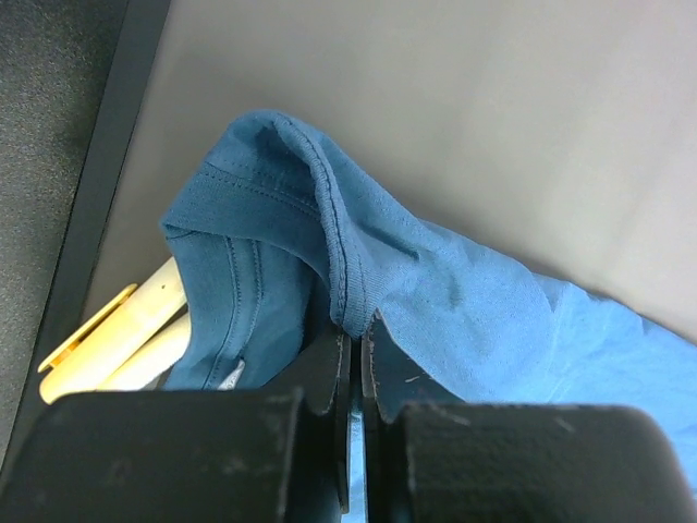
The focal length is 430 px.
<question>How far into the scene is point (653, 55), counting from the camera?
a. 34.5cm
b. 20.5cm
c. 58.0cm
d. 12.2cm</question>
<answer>b</answer>
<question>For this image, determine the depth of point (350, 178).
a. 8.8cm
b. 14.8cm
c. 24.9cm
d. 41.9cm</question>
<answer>b</answer>
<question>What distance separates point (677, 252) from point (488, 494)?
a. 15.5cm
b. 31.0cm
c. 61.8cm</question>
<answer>b</answer>
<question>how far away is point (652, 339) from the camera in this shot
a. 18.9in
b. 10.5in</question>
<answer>b</answer>
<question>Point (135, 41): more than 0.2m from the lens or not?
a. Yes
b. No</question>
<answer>b</answer>
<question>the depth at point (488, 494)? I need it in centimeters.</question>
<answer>2.9cm</answer>
